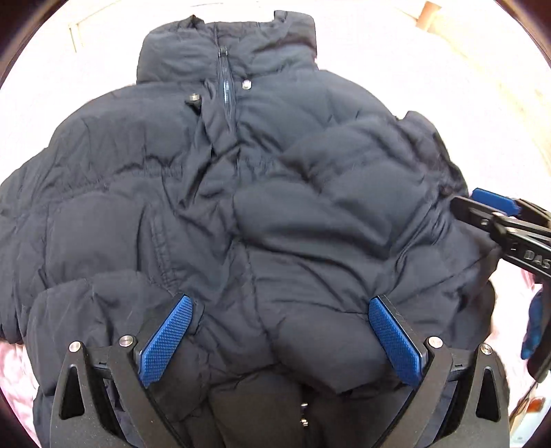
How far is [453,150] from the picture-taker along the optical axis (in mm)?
259

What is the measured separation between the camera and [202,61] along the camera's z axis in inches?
7.01

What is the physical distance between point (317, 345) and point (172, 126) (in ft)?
0.62

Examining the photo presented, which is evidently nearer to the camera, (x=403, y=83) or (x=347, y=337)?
(x=347, y=337)

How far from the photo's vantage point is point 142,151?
0.443ft

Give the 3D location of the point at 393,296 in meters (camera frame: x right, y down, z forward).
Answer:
(0.071, 0.038, 0.116)

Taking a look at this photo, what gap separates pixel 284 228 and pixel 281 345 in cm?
6.8

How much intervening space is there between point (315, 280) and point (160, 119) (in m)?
0.18

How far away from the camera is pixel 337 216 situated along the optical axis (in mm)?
129

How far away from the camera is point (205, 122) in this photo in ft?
0.50

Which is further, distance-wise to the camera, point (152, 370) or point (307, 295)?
point (307, 295)

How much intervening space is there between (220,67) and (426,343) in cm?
29.9

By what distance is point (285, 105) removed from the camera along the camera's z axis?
0.17 metres

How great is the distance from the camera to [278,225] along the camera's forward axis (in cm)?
12.9

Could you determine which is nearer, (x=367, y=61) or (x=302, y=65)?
(x=302, y=65)

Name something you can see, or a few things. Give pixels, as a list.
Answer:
- padded sleeve (330, 192)

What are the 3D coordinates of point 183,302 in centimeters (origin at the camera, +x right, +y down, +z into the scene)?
(-5.4, 3.7, 10.5)

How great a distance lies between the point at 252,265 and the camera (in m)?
0.13
